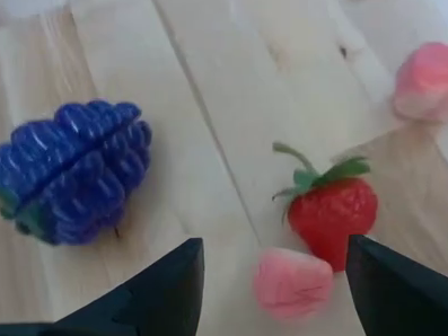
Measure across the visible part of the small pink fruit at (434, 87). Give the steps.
Physical size ≈ 3.1 cm
Endpoints: (430, 120), (441, 44)
Apparent size = √((441 - 430)² + (120 - 44)²) = 77 px
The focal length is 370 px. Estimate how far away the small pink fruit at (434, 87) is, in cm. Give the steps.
Depth = focal length · physical size / apparent size = 370 · 3.1 / 77 = 14.9 cm
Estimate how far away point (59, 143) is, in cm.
12.3
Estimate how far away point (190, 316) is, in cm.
8.8
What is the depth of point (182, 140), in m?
0.170
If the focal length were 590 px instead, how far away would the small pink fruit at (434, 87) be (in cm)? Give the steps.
Depth = focal length · physical size / apparent size = 590 · 3.1 / 77 = 23.8 cm
